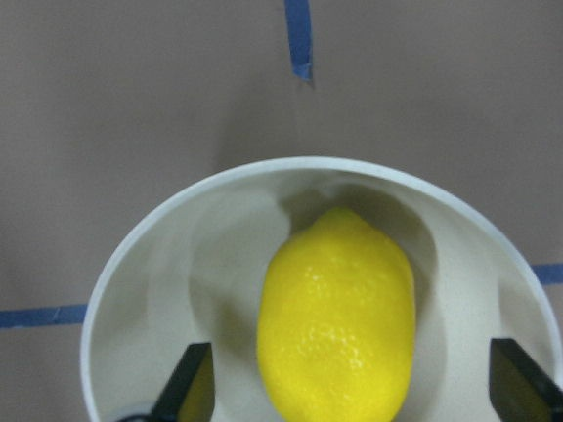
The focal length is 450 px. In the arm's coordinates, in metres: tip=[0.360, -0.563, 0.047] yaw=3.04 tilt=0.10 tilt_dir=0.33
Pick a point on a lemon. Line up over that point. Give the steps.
Lemon: at (336, 320)
Where the gripper would land: (348, 351)
Gap right in the picture: about -0.003 m
Gap up in the picture: about 0.014 m
Picture right, in the arm's axes = (cos(yaw), sin(yaw)) = (cos(3.04), sin(3.04)) = (-0.995, 0.101)
Picture up, in the arm's axes = (-sin(yaw), cos(yaw)) = (-0.101, -0.995)
Move = gap right * picture right + gap up * picture up = -0.003 * (-0.995, 0.101) + 0.014 * (-0.101, -0.995) = (0.002, -0.014) m
Target = tip + move = (0.360, -0.563) + (0.002, -0.014) = (0.362, -0.577) m
Distance to move = sqrt(0.002^2 + (-0.014)^2) = 0.014 m
Lined up before the move (within 0.02 m)? 0.014 < 0.02, so yes
